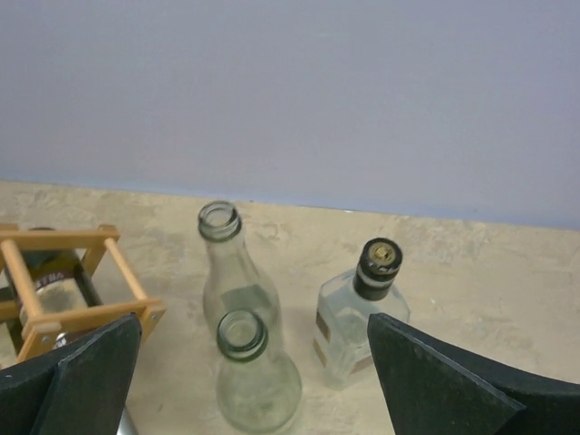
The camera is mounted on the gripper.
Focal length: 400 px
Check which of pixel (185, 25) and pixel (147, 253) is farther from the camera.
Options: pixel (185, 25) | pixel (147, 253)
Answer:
pixel (147, 253)
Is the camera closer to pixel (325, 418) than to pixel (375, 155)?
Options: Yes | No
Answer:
Yes
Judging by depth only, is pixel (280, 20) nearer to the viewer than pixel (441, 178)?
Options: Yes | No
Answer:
Yes
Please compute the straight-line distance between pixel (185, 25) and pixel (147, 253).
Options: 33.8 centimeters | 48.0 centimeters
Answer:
33.8 centimeters
